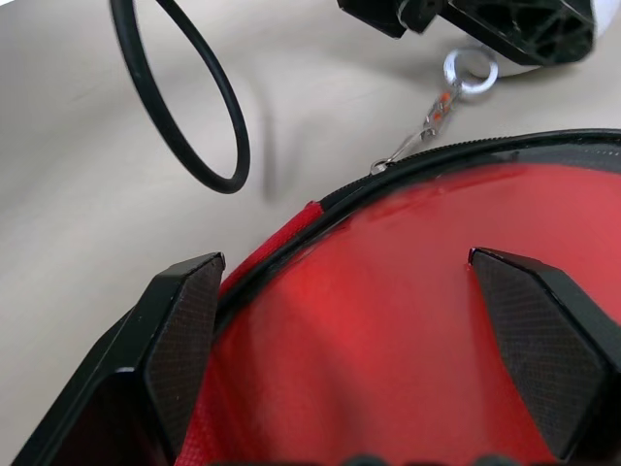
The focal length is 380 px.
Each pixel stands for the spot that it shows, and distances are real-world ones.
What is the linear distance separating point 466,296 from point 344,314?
0.031 m

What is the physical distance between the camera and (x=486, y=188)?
0.110 m

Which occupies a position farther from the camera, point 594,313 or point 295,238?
point 295,238

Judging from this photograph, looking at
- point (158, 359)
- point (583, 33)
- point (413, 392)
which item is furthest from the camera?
point (583, 33)

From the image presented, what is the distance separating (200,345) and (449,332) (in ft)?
0.196

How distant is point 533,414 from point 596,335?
24mm

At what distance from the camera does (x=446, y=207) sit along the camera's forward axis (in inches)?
4.40

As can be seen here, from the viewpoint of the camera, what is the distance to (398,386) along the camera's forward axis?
9.1 centimetres

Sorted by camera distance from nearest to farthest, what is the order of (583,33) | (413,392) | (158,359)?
(158,359), (413,392), (583,33)

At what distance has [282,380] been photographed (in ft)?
0.315

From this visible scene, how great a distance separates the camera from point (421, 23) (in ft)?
0.399

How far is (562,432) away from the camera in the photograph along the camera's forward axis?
0.067 m

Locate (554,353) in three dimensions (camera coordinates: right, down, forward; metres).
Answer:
(0.045, 0.022, 0.069)

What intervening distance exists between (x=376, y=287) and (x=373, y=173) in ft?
0.160

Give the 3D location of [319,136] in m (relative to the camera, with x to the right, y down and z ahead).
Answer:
(0.006, -0.038, 0.151)

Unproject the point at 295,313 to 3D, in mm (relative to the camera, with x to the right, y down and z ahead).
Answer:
(-3, 22, 104)

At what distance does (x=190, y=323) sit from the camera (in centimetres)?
7.5

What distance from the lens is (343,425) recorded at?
8.9 cm

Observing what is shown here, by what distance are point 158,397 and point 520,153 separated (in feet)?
0.404

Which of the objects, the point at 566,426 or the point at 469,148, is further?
the point at 469,148

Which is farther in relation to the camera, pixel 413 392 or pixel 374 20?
pixel 374 20

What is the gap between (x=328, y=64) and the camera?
0.171 meters

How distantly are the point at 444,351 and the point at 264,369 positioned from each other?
0.148ft
